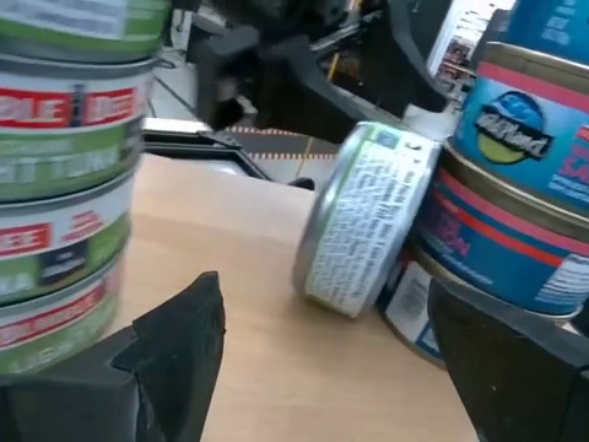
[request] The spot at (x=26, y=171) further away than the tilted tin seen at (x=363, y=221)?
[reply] no
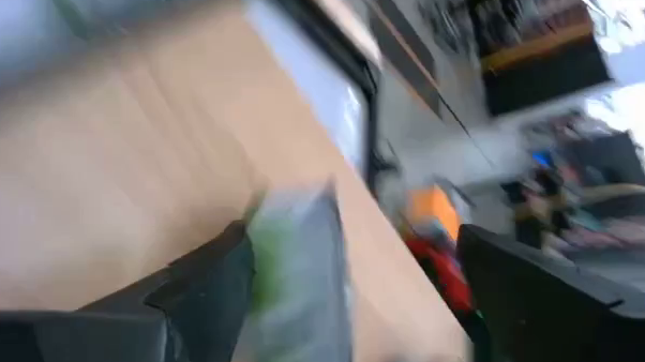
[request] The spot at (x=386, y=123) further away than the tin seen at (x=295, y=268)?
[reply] yes
